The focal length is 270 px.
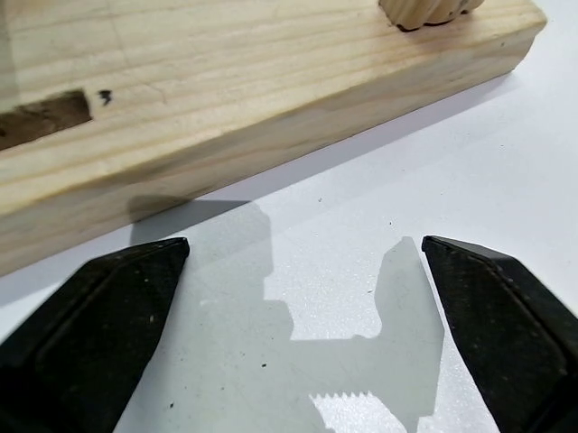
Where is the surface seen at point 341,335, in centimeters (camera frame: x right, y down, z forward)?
(1.6, 3.7, 9.8)

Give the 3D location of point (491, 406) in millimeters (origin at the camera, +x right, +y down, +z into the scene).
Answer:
(47, 43, 66)

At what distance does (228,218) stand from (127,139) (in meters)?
0.043

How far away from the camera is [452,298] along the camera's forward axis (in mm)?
81

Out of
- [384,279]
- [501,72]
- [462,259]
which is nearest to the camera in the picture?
[462,259]

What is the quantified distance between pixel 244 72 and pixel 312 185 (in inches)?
1.93

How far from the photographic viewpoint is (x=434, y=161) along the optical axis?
12.7 centimetres

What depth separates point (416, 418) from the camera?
0.089m

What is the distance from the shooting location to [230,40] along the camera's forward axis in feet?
0.318

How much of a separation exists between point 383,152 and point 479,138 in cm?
5.0

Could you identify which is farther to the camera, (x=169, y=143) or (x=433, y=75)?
(x=433, y=75)

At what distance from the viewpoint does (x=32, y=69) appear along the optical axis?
0.084 m

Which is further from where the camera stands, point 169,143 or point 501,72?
point 501,72

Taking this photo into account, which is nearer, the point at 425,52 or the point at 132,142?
the point at 132,142

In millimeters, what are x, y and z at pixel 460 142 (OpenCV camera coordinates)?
(78, -42, 132)

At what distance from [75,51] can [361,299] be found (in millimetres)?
128

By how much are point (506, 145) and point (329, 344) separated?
0.127 m

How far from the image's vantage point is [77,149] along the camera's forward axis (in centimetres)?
7.8

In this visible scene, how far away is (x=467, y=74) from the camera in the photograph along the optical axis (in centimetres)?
13.1

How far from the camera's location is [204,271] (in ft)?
0.335

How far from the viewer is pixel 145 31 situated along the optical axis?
93 mm

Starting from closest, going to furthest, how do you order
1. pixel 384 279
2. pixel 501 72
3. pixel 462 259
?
pixel 462 259 < pixel 384 279 < pixel 501 72

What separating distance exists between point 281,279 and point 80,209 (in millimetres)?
68
